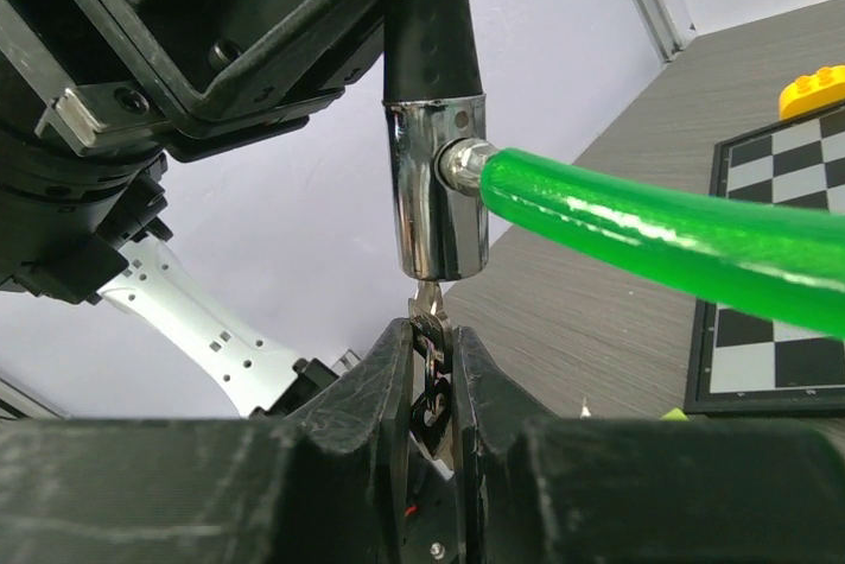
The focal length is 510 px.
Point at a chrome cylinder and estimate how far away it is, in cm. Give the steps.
Location: (440, 216)
Edges: (434, 101), (450, 280)
Size in the image = sqrt((450 - 434)**2 + (280 - 101)**2) = 180 px
True size ~ 3.8 cm
Depth = focal length * true size / size in the image = 510 * 3.8 / 180 = 10.8 cm
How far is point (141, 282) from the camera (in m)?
0.397
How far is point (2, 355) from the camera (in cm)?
55.4
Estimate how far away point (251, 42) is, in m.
0.092
